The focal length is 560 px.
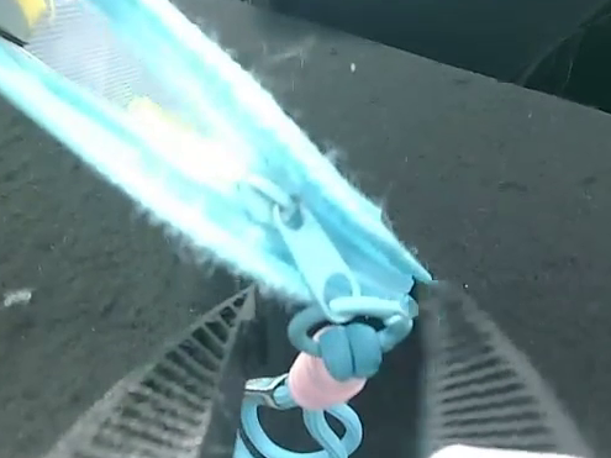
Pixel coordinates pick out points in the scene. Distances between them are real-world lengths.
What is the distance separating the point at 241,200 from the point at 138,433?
5.0 cm

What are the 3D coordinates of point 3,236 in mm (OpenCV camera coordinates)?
(-154, 4, 287)

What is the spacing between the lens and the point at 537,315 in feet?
0.886

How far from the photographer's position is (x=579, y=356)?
25.7 cm

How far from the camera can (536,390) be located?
9.3cm

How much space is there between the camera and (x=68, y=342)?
246 mm

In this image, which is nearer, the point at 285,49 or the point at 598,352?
the point at 598,352

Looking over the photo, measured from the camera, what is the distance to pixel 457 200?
1.061ft

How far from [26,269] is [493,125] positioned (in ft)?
0.973

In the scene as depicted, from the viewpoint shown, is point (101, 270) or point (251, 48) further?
point (251, 48)

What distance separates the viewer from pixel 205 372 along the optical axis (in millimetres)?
106

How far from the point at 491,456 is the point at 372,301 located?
0.044 m

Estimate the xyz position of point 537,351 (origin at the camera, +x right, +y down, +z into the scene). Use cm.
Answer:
(10.6, 5.6, 25.7)

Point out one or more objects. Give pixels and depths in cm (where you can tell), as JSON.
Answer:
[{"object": "zipper slider", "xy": [296, 235], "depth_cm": 12.0}, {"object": "pull cord", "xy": [296, 449]}, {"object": "pink bead", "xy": [322, 385]}]

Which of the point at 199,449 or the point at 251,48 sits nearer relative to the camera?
the point at 199,449

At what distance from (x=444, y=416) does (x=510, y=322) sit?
193 millimetres

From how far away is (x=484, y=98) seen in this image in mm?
400

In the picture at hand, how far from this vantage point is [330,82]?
0.406 meters
